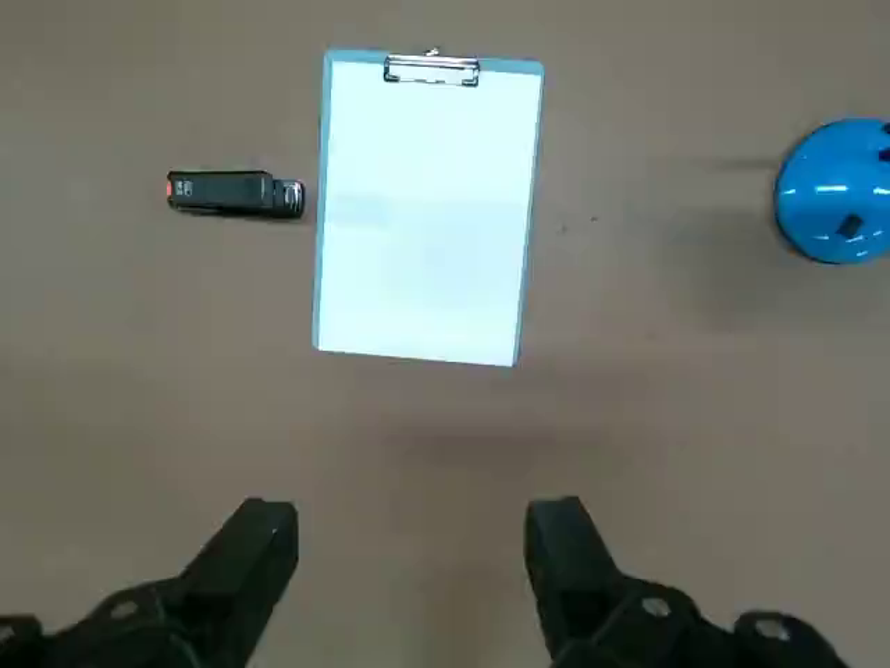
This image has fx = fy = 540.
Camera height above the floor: 56.8 cm.
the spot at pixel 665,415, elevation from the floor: 0.0 cm.
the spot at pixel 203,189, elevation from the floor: 6.0 cm.
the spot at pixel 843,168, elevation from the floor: 2.8 cm.
